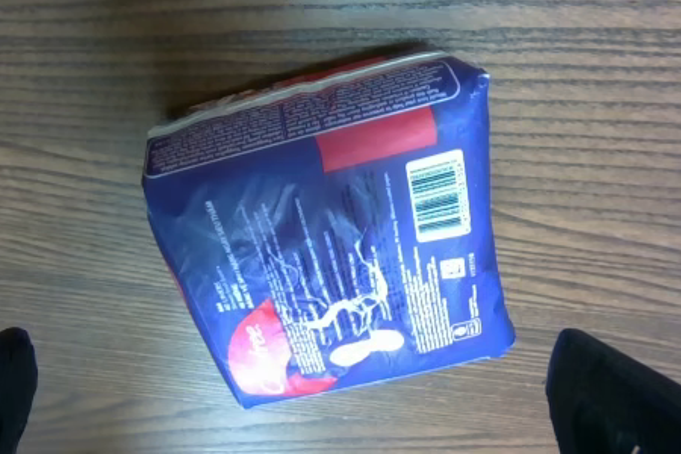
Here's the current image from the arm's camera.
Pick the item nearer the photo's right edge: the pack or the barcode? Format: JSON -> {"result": "the barcode"}
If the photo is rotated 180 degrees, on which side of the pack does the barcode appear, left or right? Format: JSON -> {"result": "left"}
